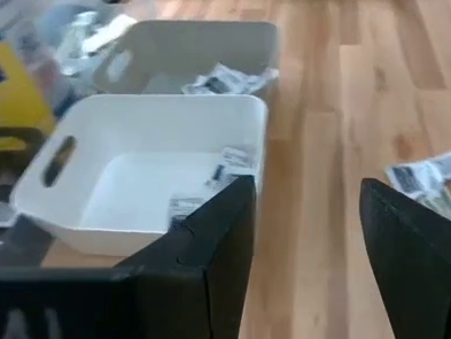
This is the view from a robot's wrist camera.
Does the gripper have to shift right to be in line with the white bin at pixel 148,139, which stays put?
No.

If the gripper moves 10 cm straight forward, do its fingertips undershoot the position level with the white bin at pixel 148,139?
Yes.

